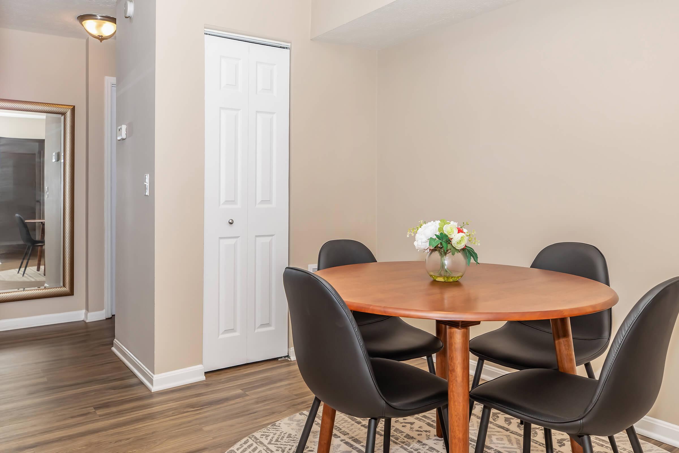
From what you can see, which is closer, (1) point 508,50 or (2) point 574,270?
(2) point 574,270

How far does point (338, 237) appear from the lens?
3656mm

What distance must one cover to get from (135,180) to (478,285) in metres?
2.31

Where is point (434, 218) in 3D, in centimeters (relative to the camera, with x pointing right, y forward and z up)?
(67, 339, 6)

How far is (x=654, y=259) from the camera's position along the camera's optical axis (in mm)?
2279

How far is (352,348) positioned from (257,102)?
7.29ft

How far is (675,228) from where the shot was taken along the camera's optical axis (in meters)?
2.21

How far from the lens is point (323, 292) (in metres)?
1.44

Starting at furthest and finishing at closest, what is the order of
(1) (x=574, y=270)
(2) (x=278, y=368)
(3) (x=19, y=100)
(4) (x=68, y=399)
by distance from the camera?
(3) (x=19, y=100) > (2) (x=278, y=368) > (4) (x=68, y=399) > (1) (x=574, y=270)

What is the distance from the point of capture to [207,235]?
307cm

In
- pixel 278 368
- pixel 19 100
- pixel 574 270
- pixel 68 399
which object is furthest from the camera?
pixel 19 100

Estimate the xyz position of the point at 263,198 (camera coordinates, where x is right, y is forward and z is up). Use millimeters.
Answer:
(-517, 3297, 193)

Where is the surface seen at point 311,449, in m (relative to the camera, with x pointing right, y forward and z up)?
(-0.13, 2.19, -1.01)

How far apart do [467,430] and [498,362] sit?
0.53m

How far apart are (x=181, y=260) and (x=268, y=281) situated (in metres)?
0.64

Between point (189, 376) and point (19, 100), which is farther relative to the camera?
point (19, 100)

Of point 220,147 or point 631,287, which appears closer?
point 631,287

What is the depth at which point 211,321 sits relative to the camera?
3111 mm

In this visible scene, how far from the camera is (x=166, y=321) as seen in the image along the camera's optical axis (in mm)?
2918

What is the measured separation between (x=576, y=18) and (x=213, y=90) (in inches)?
83.0

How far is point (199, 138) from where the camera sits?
2984 millimetres

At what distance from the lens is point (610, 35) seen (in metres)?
2.42

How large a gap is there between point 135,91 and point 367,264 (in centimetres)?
193
